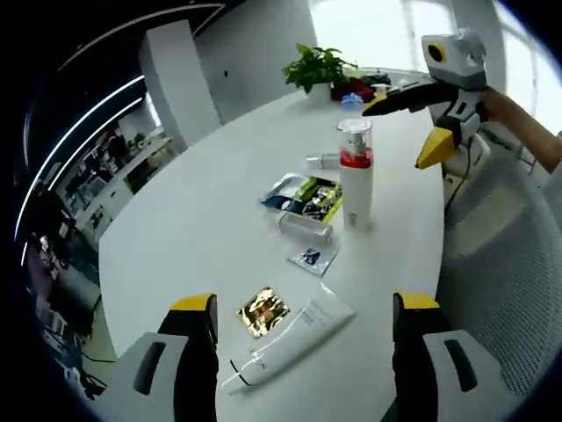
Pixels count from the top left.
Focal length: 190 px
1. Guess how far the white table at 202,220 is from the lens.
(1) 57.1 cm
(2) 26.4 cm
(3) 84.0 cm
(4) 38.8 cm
4
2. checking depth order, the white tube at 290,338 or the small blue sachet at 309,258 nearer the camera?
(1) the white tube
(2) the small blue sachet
1
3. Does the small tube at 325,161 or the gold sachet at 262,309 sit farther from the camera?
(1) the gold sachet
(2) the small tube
2
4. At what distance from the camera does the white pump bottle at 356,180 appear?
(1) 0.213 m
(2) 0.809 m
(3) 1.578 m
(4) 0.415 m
1
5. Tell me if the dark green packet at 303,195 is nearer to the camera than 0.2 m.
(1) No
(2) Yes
1
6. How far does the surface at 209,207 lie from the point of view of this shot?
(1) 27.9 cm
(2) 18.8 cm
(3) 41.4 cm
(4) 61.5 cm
3
